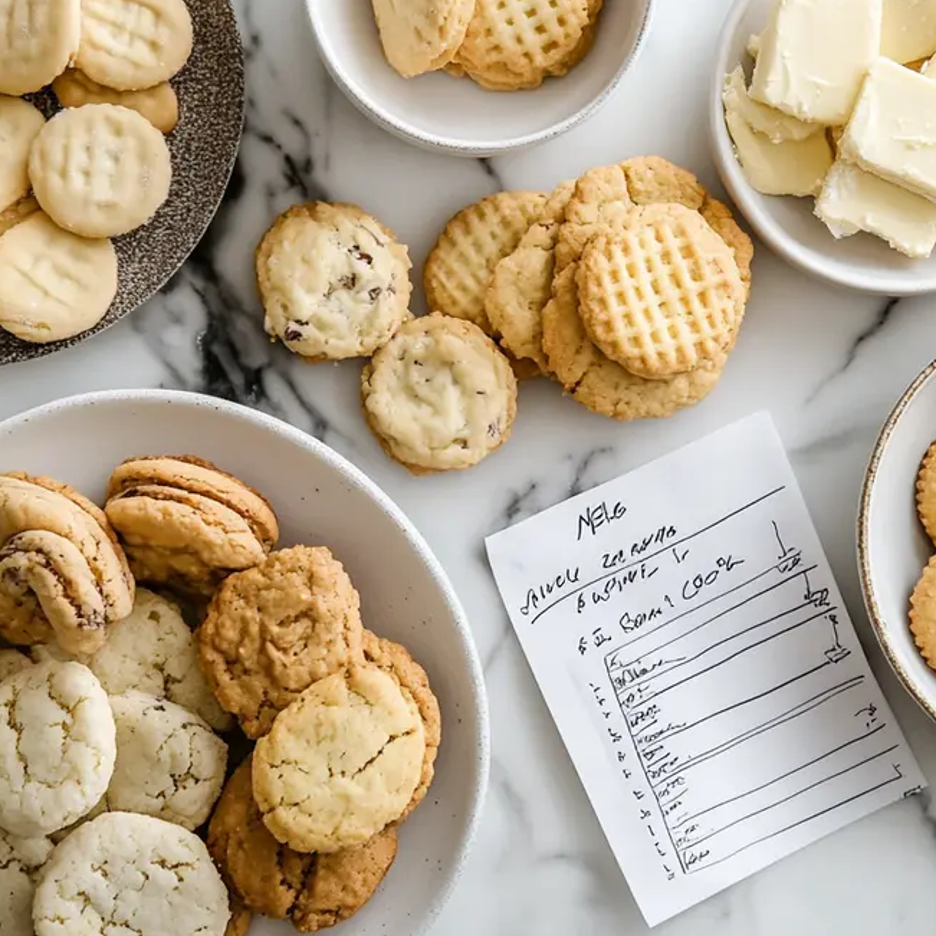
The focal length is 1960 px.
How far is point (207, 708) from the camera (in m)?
0.625
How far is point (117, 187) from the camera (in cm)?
62.4
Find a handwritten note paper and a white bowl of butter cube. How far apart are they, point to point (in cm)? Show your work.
Handwritten note paper: pixel (700, 664), depth ≈ 66.9 cm
White bowl of butter cube: pixel (900, 99), depth ≈ 63.5 cm
Gap across the image ≈ 19.8 cm
Depth gap = 66.9 − 63.5 = 3.4 cm
Total distance = √(gap across the image² + depth gap²) = √(19.8² + 3.4²) = 20.1 cm
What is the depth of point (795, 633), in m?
0.672
